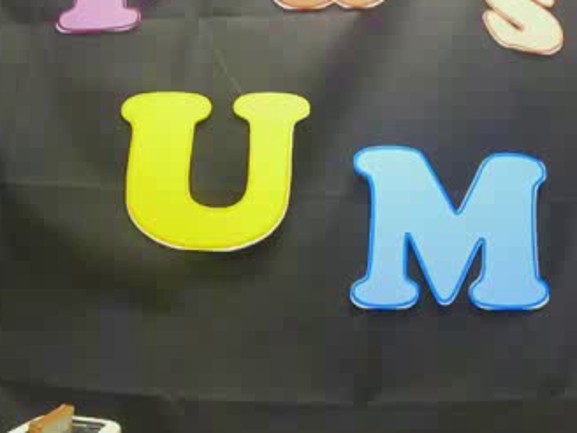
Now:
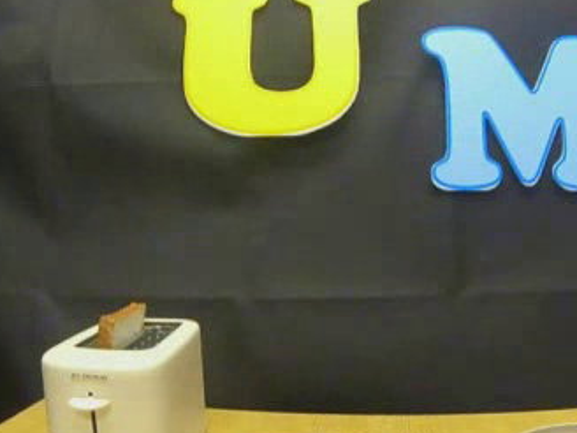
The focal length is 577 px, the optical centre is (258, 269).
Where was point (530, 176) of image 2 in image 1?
[446, 296]
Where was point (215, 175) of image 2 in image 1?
[152, 280]
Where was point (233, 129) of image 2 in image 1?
[168, 242]
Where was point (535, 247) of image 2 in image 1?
[447, 360]
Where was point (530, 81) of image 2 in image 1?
[455, 202]
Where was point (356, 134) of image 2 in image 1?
[284, 249]
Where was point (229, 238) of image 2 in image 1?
[158, 340]
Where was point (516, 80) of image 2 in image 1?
[442, 200]
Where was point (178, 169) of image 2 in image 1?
[118, 273]
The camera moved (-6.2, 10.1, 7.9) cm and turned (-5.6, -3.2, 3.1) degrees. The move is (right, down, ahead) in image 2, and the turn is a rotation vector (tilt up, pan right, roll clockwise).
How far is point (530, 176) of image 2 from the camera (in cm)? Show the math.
In image 1: (446, 296)
Lens distortion: too large to triangulate
Depth ≈ 79.3 cm
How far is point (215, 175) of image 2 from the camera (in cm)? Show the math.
In image 1: (152, 280)
Lens distortion: too large to triangulate
Depth ≈ 84.2 cm
